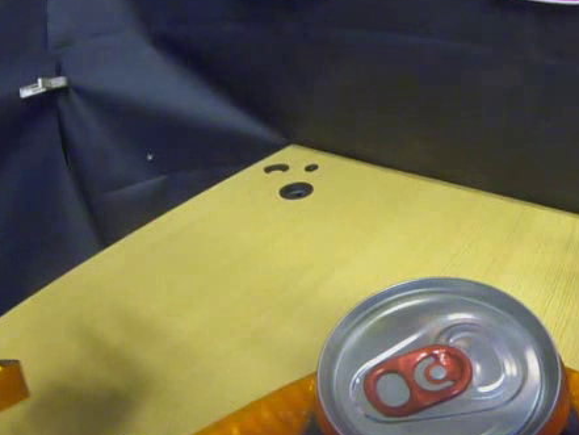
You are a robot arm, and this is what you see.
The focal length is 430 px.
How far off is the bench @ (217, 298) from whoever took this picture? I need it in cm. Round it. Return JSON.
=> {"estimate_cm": 48}
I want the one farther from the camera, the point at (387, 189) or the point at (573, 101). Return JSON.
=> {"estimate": "point at (387, 189)"}
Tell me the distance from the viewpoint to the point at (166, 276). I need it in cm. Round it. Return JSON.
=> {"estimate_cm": 53}
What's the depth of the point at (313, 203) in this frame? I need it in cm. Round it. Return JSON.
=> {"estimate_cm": 63}
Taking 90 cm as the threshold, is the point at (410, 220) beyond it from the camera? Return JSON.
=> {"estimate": false}
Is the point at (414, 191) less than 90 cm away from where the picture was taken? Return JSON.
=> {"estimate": true}
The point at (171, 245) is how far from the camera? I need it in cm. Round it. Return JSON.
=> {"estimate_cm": 59}
